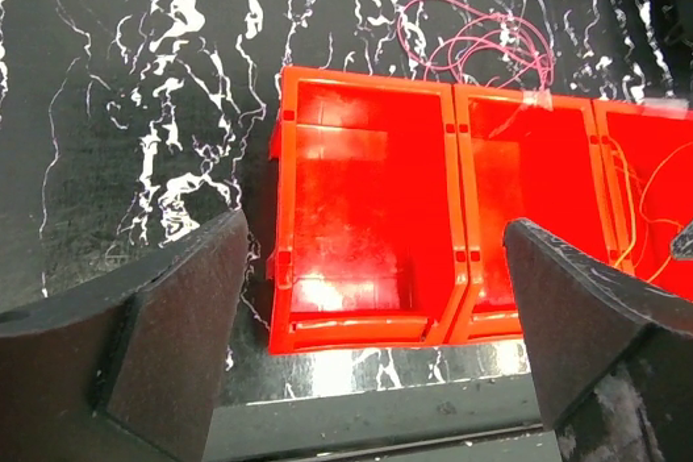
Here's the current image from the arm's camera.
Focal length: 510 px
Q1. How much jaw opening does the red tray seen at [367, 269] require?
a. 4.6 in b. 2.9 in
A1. a

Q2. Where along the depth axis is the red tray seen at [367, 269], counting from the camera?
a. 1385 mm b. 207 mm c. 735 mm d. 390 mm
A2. d

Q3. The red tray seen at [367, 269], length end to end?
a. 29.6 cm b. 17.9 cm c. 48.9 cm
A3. b

